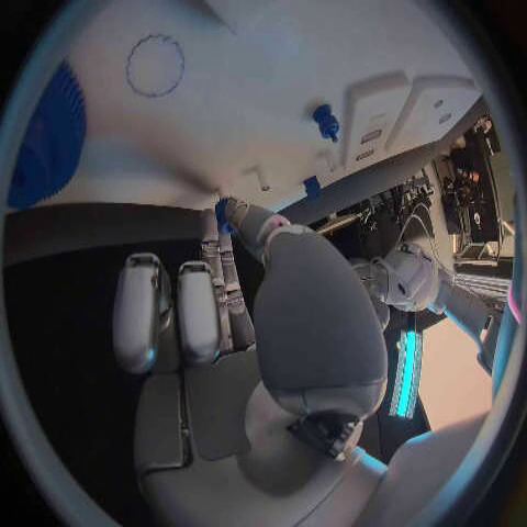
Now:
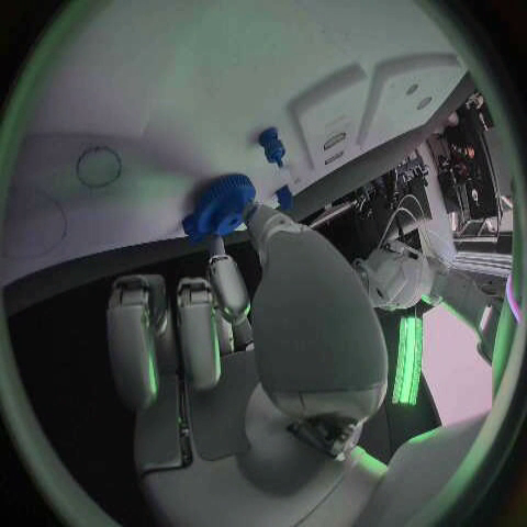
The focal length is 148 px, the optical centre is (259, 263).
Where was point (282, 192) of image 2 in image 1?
[310, 183]
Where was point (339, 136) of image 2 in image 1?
[376, 133]
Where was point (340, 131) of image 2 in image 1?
[379, 127]
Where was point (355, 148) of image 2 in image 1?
[382, 151]
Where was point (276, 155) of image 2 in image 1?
[330, 130]
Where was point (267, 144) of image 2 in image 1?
[321, 120]
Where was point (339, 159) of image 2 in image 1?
[368, 158]
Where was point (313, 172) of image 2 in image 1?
[344, 167]
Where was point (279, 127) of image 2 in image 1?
[333, 107]
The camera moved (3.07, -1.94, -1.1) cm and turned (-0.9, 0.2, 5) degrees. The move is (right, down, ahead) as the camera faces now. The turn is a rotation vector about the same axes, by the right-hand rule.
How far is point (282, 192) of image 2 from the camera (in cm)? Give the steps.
In image 1: (310, 183)
Lens distortion: too large to triangulate
Depth ≈ 18.7 cm
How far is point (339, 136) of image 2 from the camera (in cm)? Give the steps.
In image 1: (376, 133)
Lens distortion: too large to triangulate
Depth ≈ 10.7 cm
